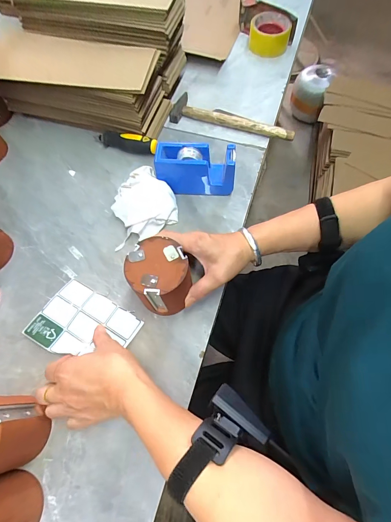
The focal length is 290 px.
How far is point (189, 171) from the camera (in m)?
0.47
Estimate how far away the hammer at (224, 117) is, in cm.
57.6
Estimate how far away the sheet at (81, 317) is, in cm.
42.1
